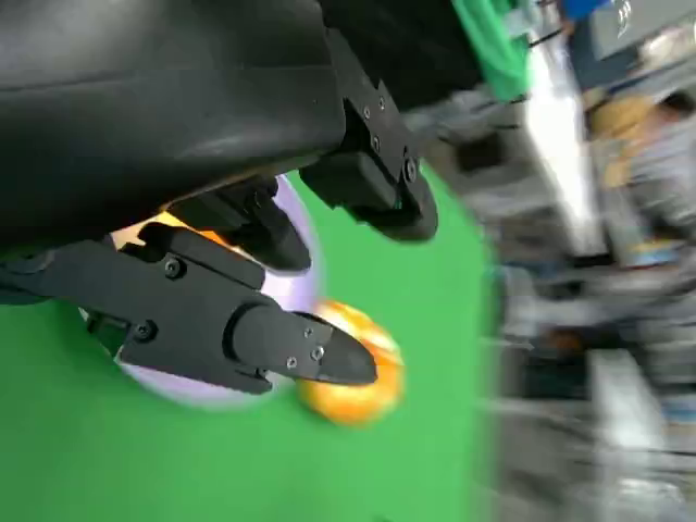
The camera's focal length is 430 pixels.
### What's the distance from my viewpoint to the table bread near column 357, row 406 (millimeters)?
about 362 mm

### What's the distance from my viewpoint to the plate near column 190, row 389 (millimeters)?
about 272 mm

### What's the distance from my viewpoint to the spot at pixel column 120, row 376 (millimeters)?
about 255 mm

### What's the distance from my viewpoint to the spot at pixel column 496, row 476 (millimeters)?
about 2090 mm

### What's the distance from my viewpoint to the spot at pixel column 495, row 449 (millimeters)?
about 2155 mm

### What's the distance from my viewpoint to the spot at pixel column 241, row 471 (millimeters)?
about 302 mm

